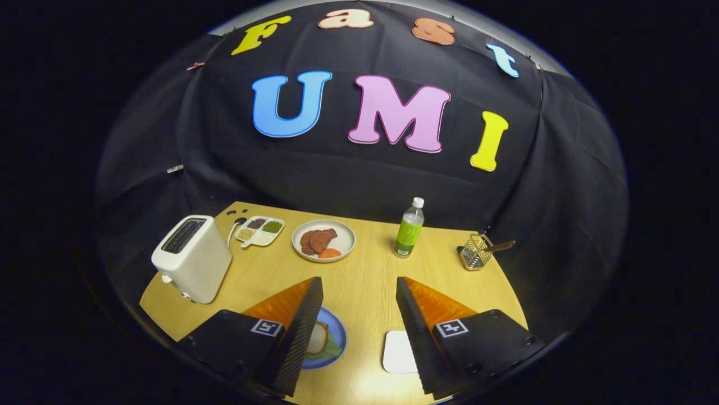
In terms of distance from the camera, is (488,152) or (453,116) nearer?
(453,116)

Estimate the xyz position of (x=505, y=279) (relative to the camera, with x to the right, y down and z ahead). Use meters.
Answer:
(0.486, 0.276, 0.450)

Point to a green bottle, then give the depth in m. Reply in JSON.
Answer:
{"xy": [409, 230], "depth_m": 0.503}

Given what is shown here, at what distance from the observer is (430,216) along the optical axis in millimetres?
783

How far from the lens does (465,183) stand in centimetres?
69.6

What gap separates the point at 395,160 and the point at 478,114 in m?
0.428

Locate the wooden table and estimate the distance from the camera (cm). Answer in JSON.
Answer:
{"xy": [359, 292], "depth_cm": 42.8}

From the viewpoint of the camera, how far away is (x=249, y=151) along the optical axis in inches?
25.56

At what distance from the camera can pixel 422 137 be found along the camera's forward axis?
60.4 cm

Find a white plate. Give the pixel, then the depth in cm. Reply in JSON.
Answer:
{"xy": [343, 232], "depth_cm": 63.9}

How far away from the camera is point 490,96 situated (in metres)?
0.479

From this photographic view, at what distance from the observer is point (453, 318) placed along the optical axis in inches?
3.01

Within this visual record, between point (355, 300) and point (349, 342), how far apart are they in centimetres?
12.9

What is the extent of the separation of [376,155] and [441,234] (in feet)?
1.446

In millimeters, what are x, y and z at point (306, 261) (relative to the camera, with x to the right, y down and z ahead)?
(-169, 174, 508)

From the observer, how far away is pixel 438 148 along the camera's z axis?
2.044 ft

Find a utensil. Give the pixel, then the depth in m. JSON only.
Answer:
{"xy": [476, 252], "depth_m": 0.508}

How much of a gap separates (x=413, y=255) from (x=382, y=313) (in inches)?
10.43

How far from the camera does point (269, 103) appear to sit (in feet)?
1.746

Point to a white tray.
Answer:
(399, 351)

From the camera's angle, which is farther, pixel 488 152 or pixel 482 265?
pixel 488 152

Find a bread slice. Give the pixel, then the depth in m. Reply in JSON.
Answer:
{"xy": [318, 337], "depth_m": 0.269}

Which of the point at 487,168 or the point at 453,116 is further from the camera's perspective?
the point at 487,168
